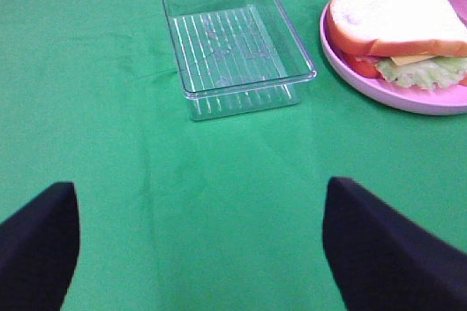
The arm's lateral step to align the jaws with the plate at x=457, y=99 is 27.4cm right.
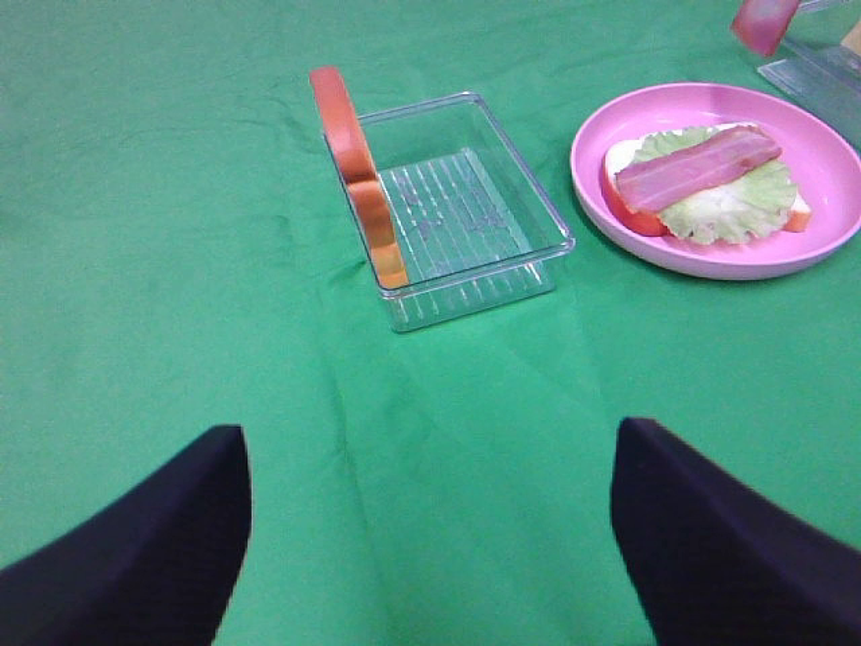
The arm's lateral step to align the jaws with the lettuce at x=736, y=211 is 22.3cm right.
